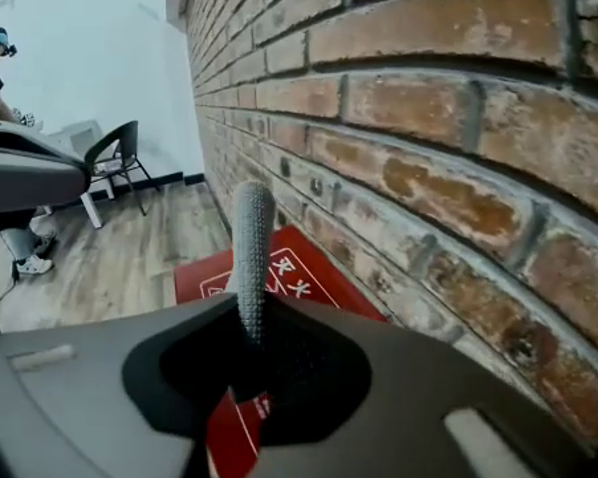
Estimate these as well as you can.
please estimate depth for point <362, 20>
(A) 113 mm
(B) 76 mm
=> (A) 113 mm
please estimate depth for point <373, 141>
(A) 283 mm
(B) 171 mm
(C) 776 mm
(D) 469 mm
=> (B) 171 mm
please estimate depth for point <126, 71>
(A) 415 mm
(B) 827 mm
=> (B) 827 mm
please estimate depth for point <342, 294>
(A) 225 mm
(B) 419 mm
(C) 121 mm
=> (A) 225 mm
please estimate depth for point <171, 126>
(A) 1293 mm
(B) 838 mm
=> (A) 1293 mm
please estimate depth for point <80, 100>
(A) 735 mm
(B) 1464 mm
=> (A) 735 mm
